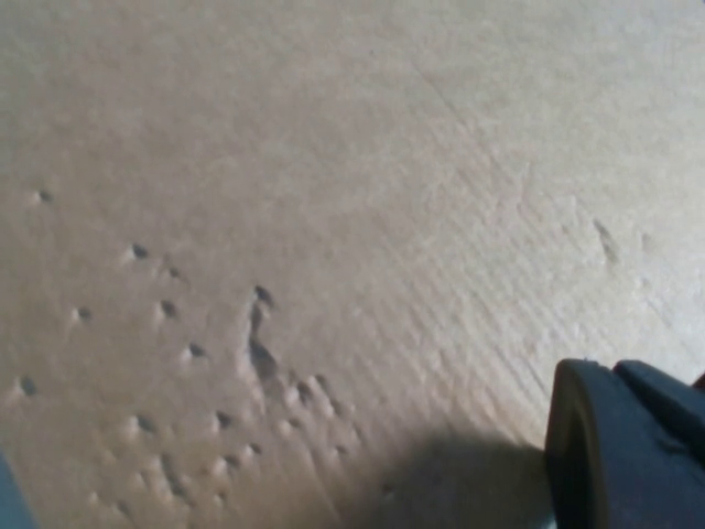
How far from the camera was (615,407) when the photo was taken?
98mm

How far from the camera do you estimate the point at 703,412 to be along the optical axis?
94 mm

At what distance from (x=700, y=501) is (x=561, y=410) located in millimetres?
37

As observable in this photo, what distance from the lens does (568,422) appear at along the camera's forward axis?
106 mm

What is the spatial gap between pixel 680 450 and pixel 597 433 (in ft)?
0.03

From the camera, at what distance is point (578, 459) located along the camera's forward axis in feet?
0.33

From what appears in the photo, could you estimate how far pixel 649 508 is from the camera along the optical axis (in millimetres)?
73

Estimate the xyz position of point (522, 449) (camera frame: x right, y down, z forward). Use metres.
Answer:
(0.031, 0.031, 0.119)

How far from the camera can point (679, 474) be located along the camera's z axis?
0.265 feet

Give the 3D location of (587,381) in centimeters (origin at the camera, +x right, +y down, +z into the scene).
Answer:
(3.8, 1.7, 10.6)

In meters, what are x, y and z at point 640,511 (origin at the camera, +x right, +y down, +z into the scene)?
(0.032, 0.026, 0.073)

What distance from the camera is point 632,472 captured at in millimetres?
81

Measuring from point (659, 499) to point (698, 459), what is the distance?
0.046 feet

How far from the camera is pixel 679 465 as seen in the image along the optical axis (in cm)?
8.3

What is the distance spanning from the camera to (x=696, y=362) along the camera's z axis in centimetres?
14.6
